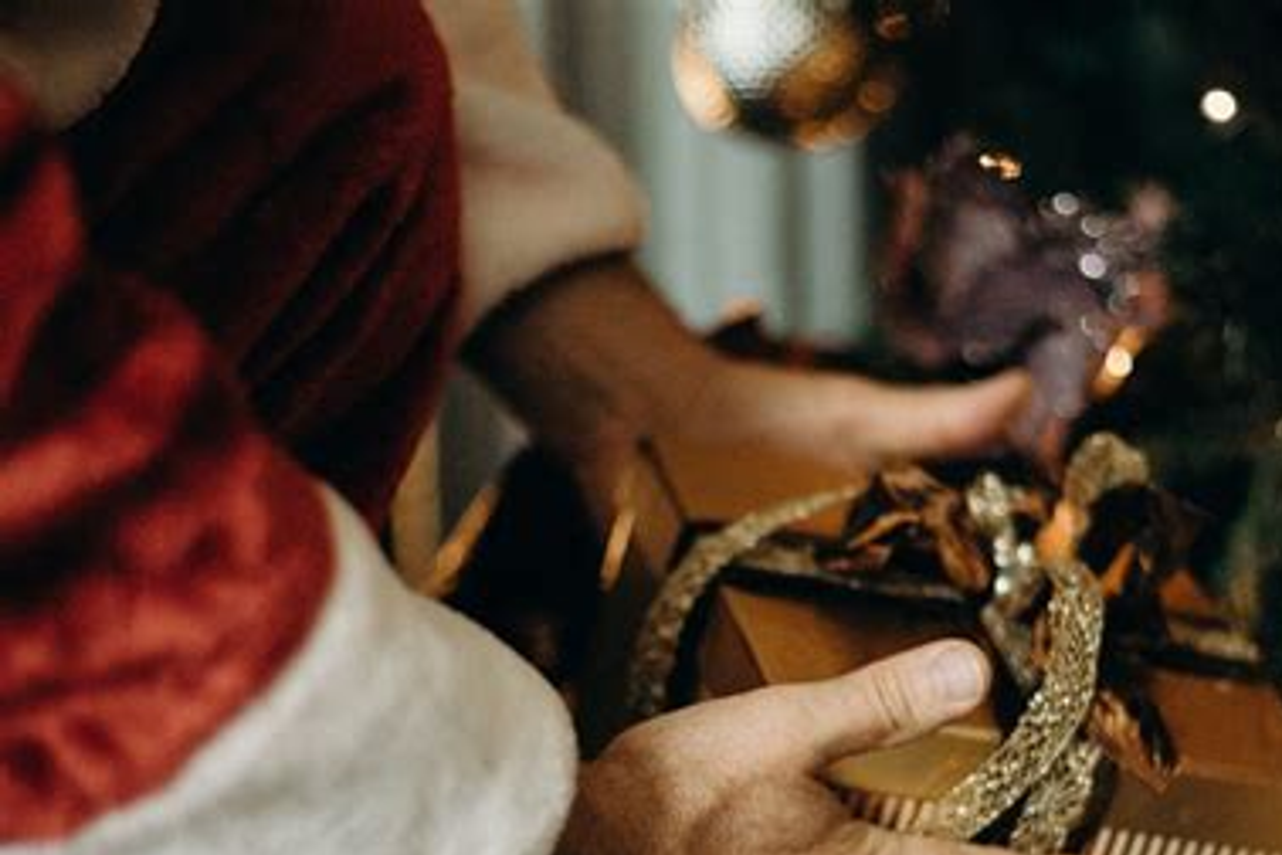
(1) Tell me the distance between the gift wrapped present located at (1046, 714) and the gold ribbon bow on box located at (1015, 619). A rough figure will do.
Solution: 2 inches.
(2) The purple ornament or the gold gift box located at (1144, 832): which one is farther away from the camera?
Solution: The purple ornament.
